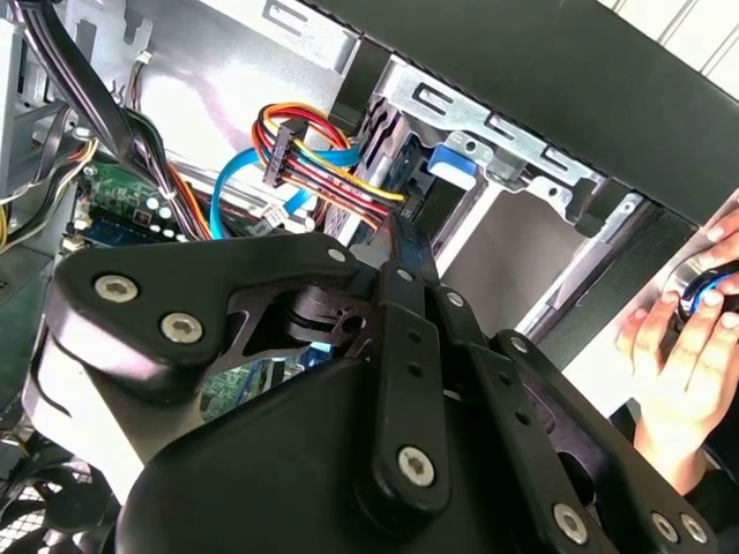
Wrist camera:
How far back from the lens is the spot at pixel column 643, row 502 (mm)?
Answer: 83 millimeters
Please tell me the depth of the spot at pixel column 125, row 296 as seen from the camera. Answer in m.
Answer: 0.070 meters
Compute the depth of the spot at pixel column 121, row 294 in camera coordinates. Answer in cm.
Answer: 7.0 centimeters
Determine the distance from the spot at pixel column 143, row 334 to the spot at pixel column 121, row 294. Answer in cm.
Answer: 0.9 centimeters
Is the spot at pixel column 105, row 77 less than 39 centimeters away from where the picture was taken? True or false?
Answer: true
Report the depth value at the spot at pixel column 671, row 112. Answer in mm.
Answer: 134 millimeters
